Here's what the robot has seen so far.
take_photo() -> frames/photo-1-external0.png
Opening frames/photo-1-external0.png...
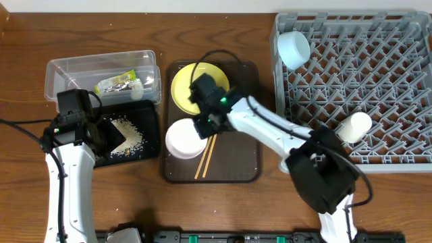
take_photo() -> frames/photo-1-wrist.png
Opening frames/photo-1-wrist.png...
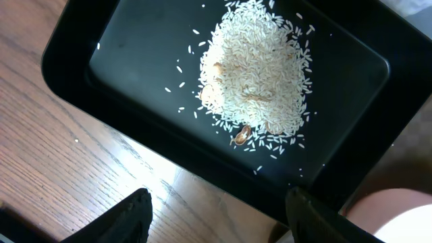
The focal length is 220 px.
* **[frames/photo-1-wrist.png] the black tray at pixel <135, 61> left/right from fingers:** Left 7.5 centimetres
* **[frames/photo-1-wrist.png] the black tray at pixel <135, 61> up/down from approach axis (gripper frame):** Up 3.4 centimetres
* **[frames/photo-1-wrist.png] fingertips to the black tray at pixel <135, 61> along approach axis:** 13.3 centimetres
